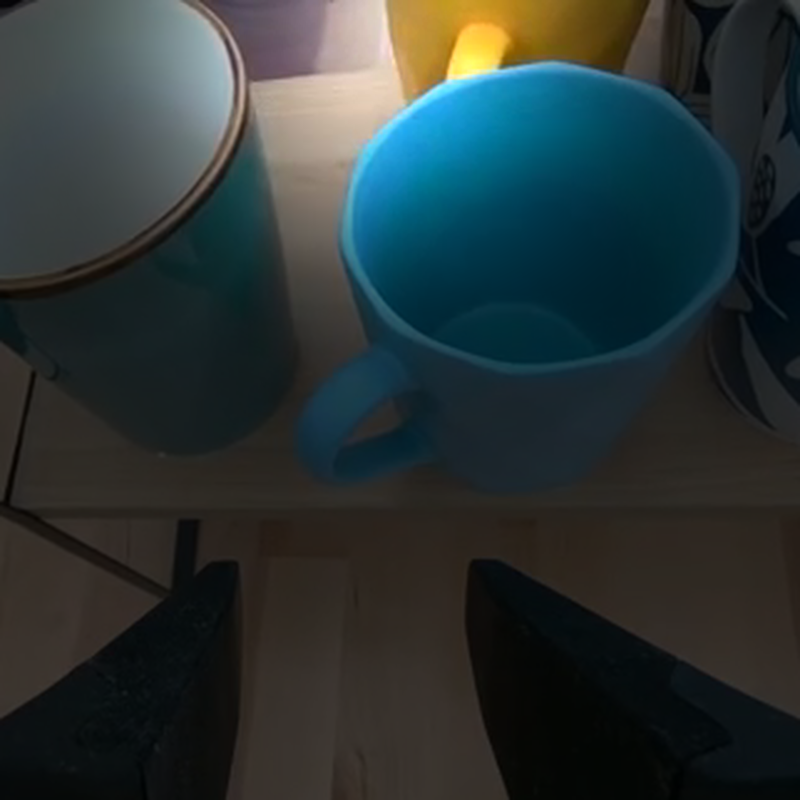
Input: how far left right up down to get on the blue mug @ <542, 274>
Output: 7.3 cm right, 1.6 cm up.
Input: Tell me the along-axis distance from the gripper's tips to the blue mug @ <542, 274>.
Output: Approximately 17.6 cm.
